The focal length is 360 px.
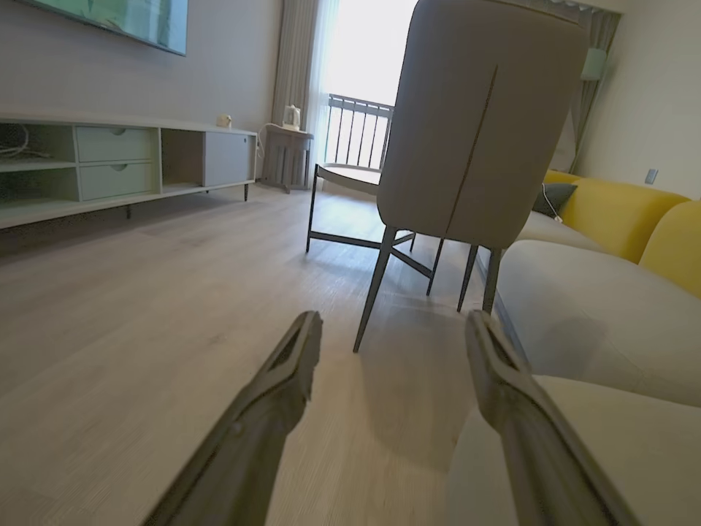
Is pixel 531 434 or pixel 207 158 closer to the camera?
pixel 531 434

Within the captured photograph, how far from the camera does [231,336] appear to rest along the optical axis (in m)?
1.120

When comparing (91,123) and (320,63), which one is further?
(320,63)

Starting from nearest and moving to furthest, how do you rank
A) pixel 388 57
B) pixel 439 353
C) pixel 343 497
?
pixel 343 497, pixel 439 353, pixel 388 57

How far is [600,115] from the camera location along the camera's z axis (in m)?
2.928

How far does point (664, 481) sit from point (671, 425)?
0.401 ft

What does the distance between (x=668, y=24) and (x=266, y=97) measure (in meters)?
3.361

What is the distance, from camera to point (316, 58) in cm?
355.9

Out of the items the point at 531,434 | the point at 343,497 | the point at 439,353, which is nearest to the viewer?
the point at 531,434

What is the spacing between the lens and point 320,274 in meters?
1.683

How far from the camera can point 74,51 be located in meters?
1.825

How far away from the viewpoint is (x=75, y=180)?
4.973ft

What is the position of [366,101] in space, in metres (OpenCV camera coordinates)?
(0.179, -1.698, 3.770)

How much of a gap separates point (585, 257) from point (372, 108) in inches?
121.70

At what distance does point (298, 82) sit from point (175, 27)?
1.487 meters

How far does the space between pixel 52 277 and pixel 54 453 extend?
0.842 metres

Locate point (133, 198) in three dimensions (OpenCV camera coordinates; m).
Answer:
(-1.007, -0.303, 1.792)

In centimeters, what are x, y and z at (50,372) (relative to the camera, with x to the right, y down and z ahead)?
(-68.9, 25.3, 88.8)

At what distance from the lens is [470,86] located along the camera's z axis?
780mm

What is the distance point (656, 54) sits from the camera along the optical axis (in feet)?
7.358

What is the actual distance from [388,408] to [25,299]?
1143 millimetres

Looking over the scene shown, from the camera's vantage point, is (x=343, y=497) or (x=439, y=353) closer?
(x=343, y=497)

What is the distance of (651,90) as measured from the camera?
2234 mm
